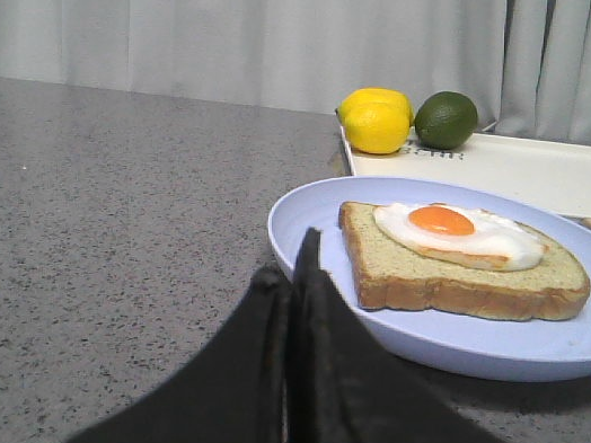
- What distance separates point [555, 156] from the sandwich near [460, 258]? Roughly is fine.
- ~441 millimeters
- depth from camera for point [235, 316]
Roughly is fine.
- ~93 millimeters
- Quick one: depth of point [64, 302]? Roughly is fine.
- ~288 millimeters
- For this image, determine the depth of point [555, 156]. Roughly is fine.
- ~682 millimeters
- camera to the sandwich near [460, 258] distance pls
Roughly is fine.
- ~317 millimeters
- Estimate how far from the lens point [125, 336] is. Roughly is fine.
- ~269 millimeters
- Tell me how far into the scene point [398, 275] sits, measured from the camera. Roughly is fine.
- ~302 millimeters
